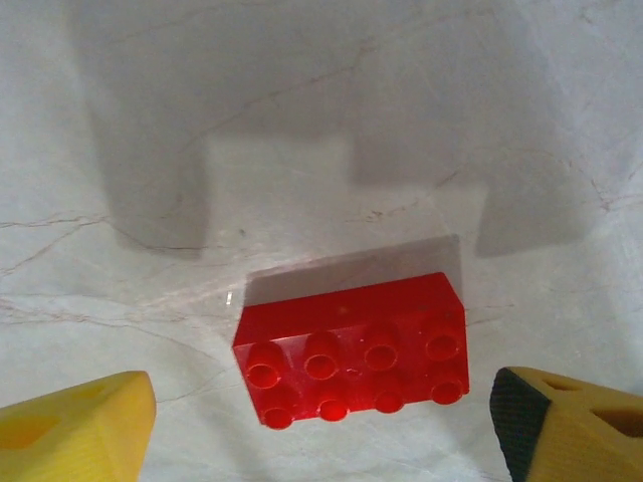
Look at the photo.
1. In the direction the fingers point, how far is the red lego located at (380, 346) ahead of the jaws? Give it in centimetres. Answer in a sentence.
That'd be 1.6 cm.
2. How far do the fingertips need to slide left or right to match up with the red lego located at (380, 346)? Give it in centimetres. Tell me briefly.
Something like 1.6 cm to the right.
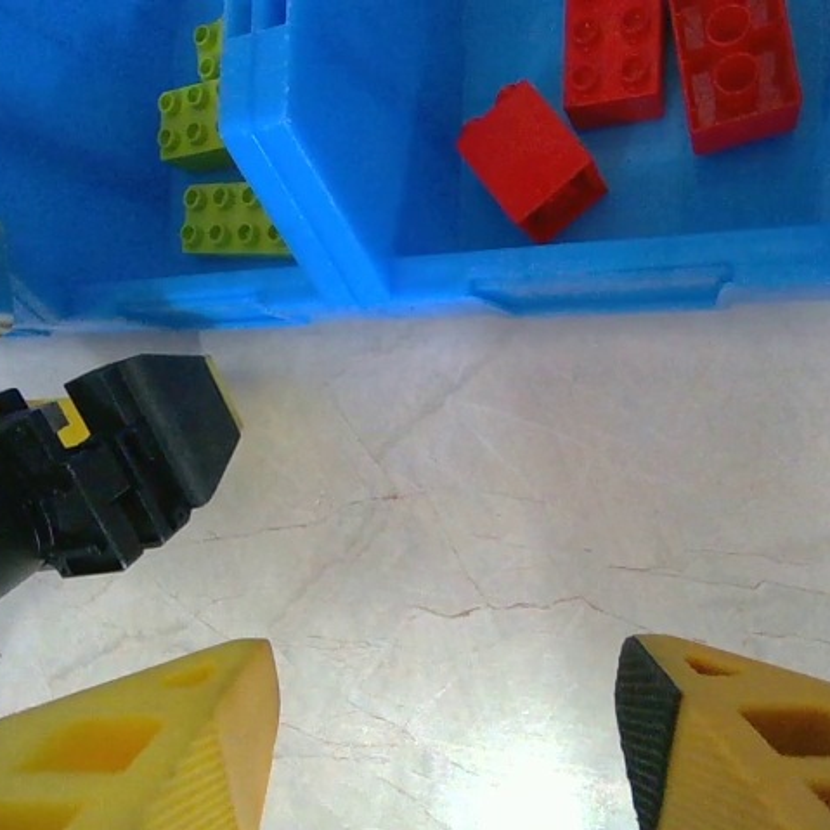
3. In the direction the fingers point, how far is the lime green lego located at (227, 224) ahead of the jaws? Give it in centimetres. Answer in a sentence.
That'd be 23.9 cm.
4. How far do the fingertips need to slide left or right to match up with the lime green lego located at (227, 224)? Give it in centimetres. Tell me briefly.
Something like 9.5 cm to the left.
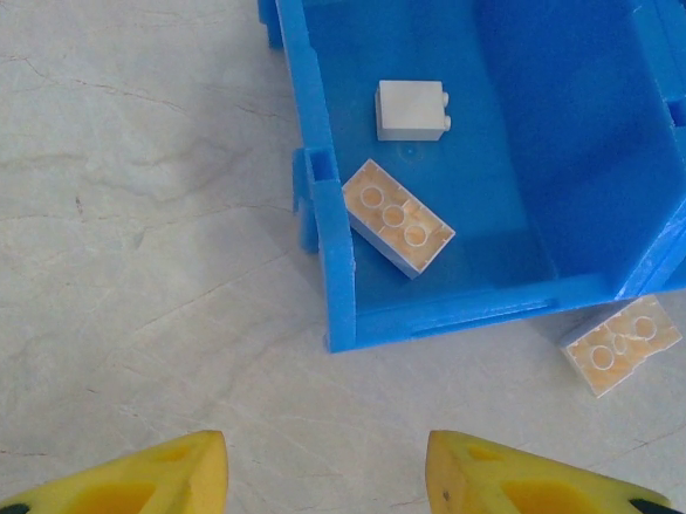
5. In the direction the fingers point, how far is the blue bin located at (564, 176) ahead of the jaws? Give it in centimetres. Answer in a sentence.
That'd be 17.5 cm.
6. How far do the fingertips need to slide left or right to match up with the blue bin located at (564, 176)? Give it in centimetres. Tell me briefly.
Something like 12.9 cm to the right.
